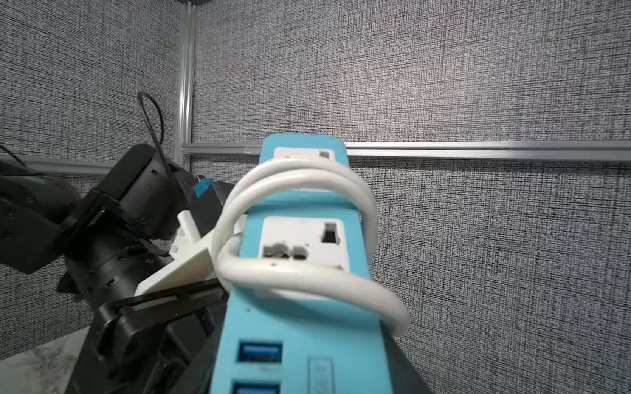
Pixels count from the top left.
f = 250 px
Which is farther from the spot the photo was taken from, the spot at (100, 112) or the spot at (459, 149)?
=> the spot at (100, 112)
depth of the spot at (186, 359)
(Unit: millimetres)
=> about 157mm
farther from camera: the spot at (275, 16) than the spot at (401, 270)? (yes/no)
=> yes
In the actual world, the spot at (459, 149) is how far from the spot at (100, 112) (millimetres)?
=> about 919mm
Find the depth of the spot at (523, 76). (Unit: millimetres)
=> about 468mm
